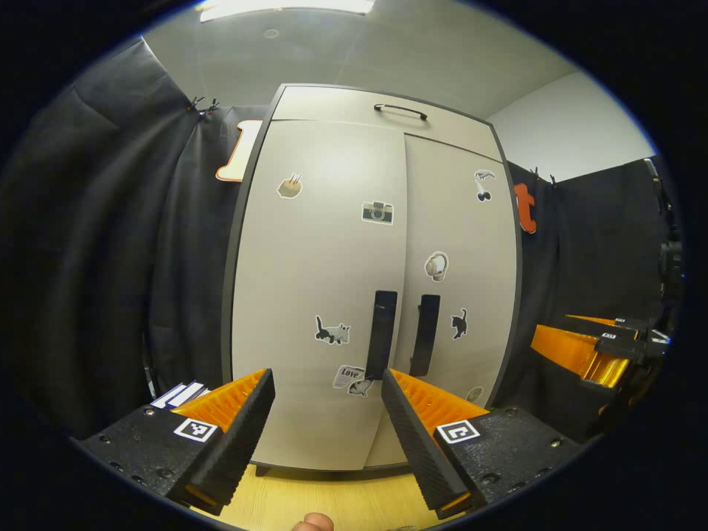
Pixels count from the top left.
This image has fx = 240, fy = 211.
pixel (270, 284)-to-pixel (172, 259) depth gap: 27 cm.
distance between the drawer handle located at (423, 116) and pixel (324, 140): 23 cm.
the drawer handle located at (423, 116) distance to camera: 39 cm.
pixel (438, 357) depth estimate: 33 cm.
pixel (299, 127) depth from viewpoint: 36 cm.
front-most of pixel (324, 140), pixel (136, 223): Pixel (324, 140).
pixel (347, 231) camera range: 33 cm.
